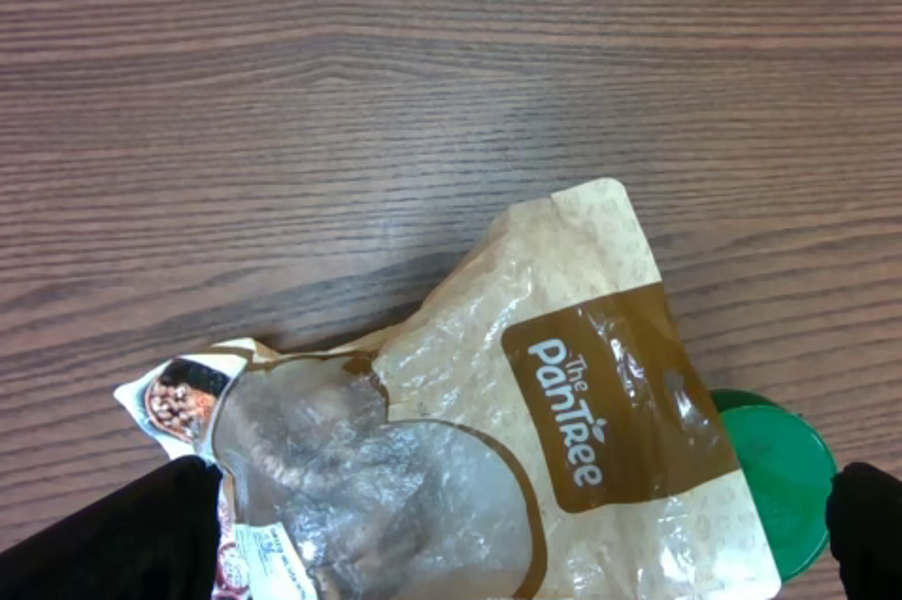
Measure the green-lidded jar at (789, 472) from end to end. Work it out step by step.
Physical size: about 5.8 cm
Opposite edges: (761, 397), (820, 552)
Size in the image = sqrt((820 - 761)^2 + (552 - 397)^2) = 166 px
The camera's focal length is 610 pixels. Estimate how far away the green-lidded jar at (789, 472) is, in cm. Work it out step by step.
Distance from the camera = focal length * physical size / size in the image = 610 * 5.8 / 166 = 21.3 cm
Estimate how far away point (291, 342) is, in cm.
26.9
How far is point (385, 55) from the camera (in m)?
0.272
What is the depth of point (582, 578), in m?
0.212
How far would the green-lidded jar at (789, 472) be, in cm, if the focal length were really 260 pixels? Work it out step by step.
Distance from the camera = focal length * physical size / size in the image = 260 * 5.8 / 166 = 9.1 cm
